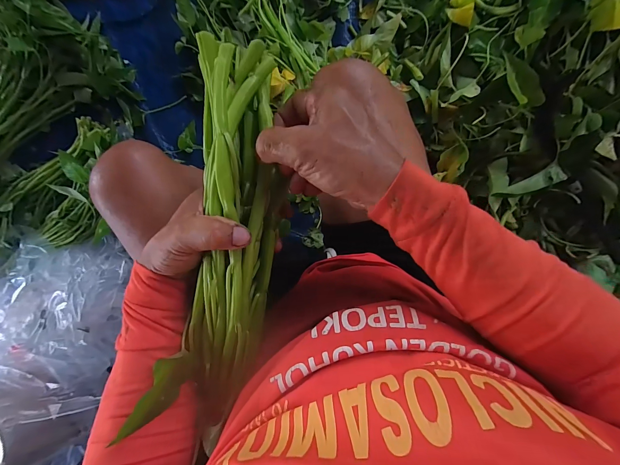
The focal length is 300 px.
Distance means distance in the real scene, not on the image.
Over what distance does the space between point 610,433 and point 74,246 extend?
3.201 ft

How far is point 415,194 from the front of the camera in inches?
8.61

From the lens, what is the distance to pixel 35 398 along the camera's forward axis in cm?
65.8

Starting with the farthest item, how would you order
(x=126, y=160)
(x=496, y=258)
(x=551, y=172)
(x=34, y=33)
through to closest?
(x=34, y=33) → (x=551, y=172) → (x=126, y=160) → (x=496, y=258)

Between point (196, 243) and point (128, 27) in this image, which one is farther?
point (128, 27)

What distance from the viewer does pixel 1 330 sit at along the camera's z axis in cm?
75.4

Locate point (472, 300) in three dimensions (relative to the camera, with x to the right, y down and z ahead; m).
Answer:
(0.137, 0.058, 0.253)

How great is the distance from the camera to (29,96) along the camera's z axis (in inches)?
28.31

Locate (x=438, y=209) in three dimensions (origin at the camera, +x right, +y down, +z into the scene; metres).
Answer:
(0.094, -0.017, 0.219)

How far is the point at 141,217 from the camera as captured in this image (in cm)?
35.9

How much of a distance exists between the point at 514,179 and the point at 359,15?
0.521 m

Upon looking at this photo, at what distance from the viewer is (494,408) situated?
17.6 centimetres

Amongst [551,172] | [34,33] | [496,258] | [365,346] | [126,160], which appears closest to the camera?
[496,258]

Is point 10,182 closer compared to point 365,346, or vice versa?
point 365,346

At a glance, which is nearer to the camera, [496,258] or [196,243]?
[496,258]

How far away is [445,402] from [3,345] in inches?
36.56

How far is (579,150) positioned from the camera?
0.549 meters

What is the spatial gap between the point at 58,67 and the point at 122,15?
0.211 metres

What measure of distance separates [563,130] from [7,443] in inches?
50.03

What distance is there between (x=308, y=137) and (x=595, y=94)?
57.7cm

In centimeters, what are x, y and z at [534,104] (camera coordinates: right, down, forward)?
(41.4, -23.7, 55.1)

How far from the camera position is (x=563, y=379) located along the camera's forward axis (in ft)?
0.733

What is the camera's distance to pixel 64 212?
28.67 inches
